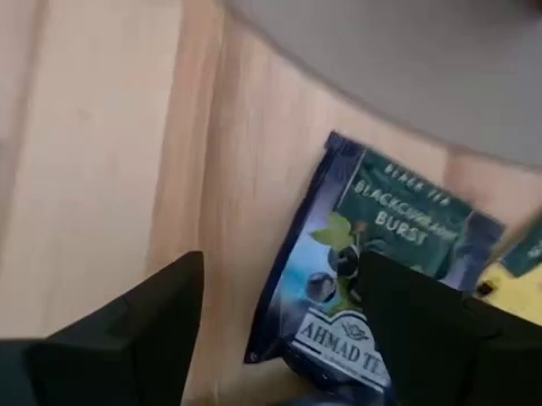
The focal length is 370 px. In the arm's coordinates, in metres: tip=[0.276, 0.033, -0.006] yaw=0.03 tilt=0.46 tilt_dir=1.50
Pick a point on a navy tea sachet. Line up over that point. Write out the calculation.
Navy tea sachet: pixel (382, 226)
Where the gripper would land: (284, 269)
Error right in the image ≈ 0.030 m
Error up in the image ≈ 0.013 m
Image right, in the arm's axes = (cos(yaw), sin(yaw)) = (cos(0.03), sin(0.03)) = (1.000, 0.030)
Image up, in the arm's axes = (-sin(yaw), cos(yaw)) = (-0.030, 1.000)
Move = error right × image right + error up × image up = 0.030 × (1.000, 0.030) + 0.013 × (-0.030, 1.000) = (0.030, 0.014) m
Target = tip + move = (0.276, 0.033) + (0.030, 0.014) = (0.306, 0.047) m
Length of the move = √(0.030² + 0.014²) = 0.033 m
Lined up before moving (within 0.02 m)? 0.033 ≥ 0.02, so no
